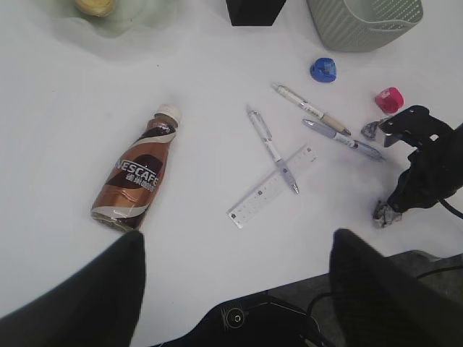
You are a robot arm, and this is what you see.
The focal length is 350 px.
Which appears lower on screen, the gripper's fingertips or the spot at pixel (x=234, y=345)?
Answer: the spot at pixel (x=234, y=345)
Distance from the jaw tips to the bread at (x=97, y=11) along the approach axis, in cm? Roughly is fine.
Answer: 40
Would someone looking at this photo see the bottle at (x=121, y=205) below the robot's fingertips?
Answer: no
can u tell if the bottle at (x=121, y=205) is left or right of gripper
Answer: left
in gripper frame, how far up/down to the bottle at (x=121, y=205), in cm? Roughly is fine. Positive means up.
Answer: -11
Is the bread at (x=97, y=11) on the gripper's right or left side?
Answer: left
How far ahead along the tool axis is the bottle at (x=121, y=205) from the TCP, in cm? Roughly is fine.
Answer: 24
